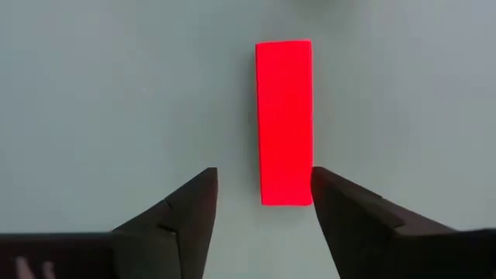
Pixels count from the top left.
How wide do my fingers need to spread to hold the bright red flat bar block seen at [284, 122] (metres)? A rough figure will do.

Around 0.03 metres, I'd say.

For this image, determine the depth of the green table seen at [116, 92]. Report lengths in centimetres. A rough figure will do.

Approximately 17 centimetres.

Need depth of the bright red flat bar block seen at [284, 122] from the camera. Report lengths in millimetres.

Its depth is about 142 millimetres.

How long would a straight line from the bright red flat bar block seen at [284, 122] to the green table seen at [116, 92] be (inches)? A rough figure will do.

Approximately 4 inches.

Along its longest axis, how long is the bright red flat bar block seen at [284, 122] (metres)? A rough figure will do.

Probably 0.09 metres.

